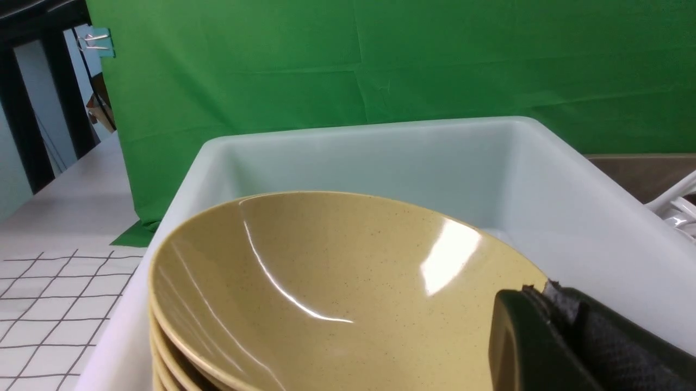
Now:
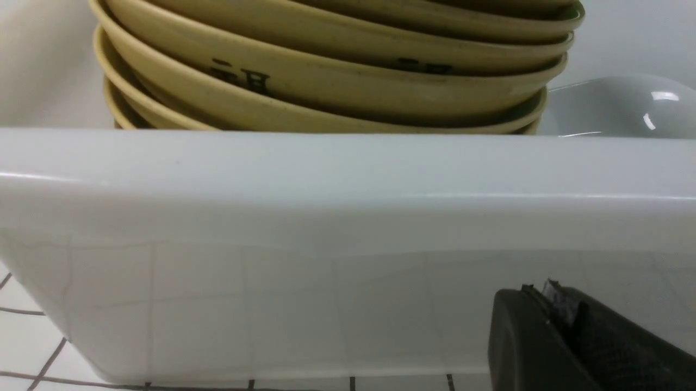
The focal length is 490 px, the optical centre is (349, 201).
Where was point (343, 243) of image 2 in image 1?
out of view
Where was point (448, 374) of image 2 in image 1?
out of view
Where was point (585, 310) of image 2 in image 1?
on the gripper
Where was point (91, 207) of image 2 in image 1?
out of view
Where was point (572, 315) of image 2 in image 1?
on the gripper
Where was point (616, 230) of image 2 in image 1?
out of view
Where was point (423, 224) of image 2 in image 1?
out of view
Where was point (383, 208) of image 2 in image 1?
out of view
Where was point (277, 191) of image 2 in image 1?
out of view
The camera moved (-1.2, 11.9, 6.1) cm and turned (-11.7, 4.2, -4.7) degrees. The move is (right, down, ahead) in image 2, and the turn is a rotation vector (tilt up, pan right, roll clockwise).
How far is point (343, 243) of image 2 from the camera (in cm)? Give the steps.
Same point in image 1: out of view, so can't triangulate
Depth ~ 12.9 cm
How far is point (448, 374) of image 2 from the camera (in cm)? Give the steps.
Same point in image 1: out of view, so can't triangulate
Depth ~ 23.5 cm
